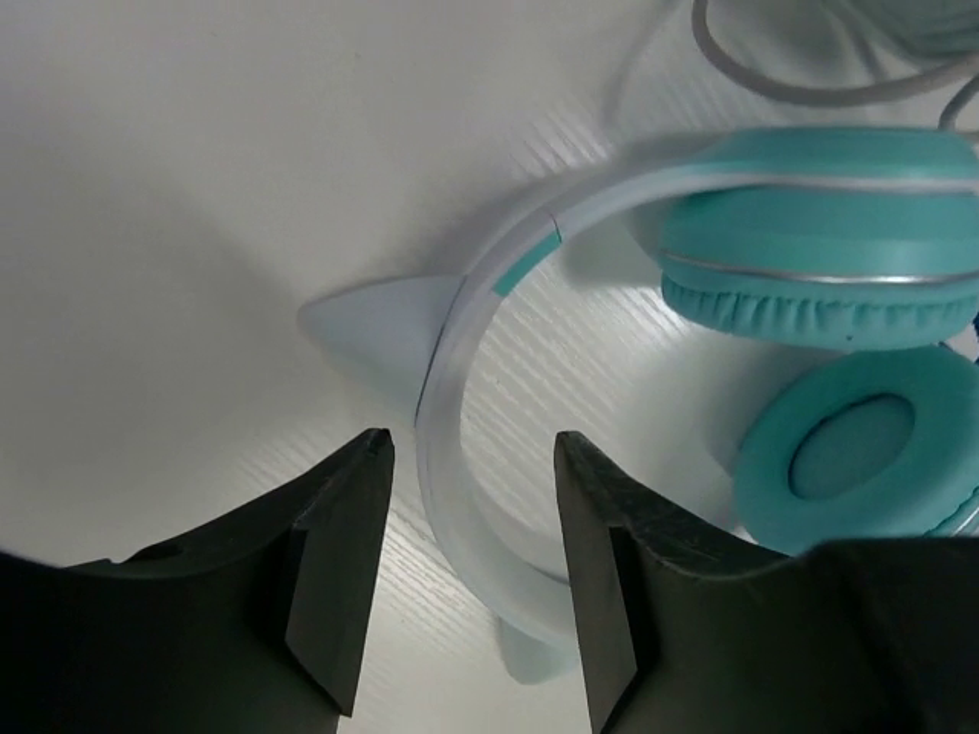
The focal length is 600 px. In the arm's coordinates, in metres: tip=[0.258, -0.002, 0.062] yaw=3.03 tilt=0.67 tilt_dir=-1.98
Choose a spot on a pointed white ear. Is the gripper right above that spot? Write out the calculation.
Pointed white ear: at (383, 328)
Where the gripper would land: (444, 393)
Error right in the picture ≈ -0.017 m
Error up in the picture ≈ 0.020 m
Picture right, in the arm's axes = (cos(yaw), sin(yaw)) = (cos(3.03), sin(3.03)) = (-0.994, 0.111)
Picture up, in the arm's axes = (-sin(yaw), cos(yaw)) = (-0.111, -0.994)
Move = error right · picture right + error up · picture up = -0.017 · (-0.994, 0.111) + 0.020 · (-0.111, -0.994) = (0.015, -0.022) m
New position = tip + move = (0.258, -0.002) + (0.015, -0.022) = (0.273, -0.024) m
Length of the move = √(0.015² + (-0.022)²) = 0.027 m
Lined up (within 0.02 m)? 0.027 ≥ 0.02, so no
